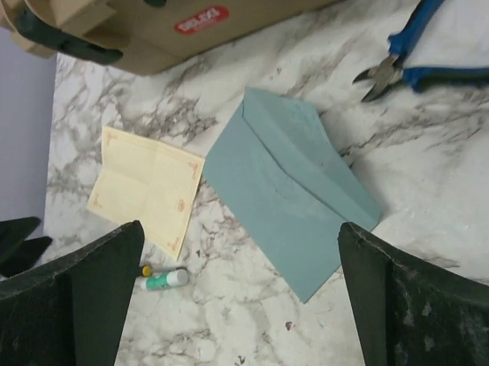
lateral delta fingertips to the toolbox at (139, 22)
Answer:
left: 12.1 centimetres
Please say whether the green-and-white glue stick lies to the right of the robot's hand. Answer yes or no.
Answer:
no
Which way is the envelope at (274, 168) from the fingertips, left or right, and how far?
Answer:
right: 3.1 centimetres
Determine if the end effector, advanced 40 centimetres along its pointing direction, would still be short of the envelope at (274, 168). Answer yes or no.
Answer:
no
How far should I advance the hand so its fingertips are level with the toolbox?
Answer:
31.0 centimetres
